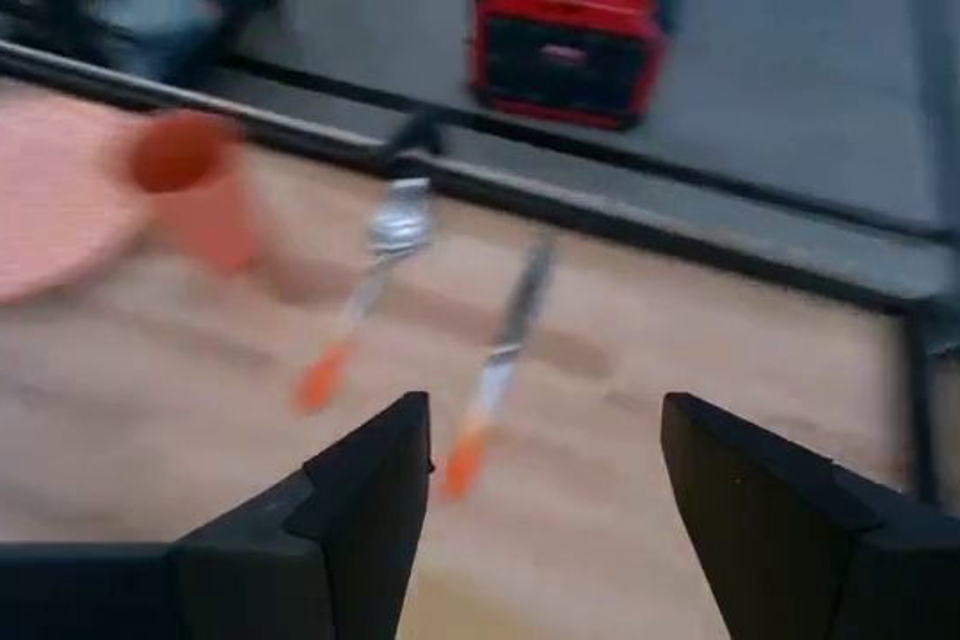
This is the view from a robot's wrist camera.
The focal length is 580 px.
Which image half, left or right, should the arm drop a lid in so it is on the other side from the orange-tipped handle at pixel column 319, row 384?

right

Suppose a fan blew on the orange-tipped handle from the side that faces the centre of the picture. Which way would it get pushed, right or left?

left

